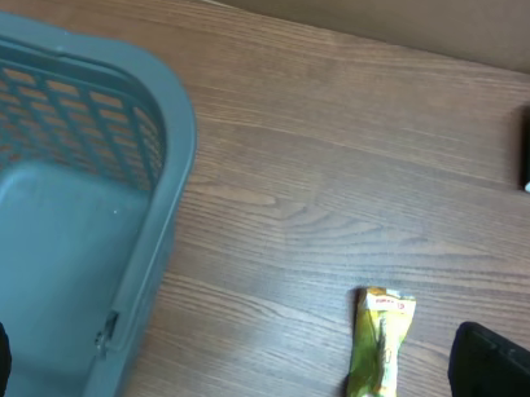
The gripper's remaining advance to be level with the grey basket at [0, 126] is 33.9 centimetres.
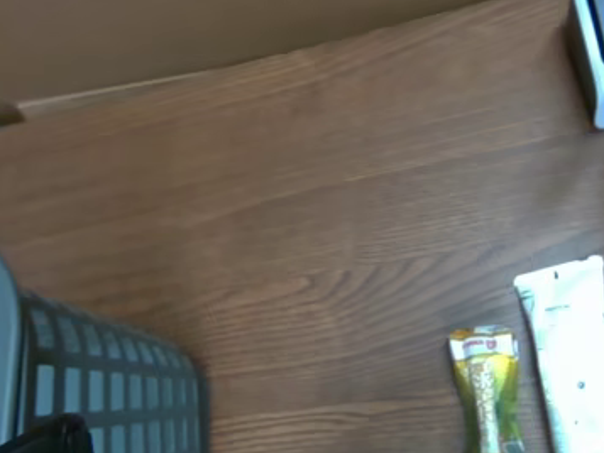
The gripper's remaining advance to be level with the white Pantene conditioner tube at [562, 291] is 31.9 centimetres.
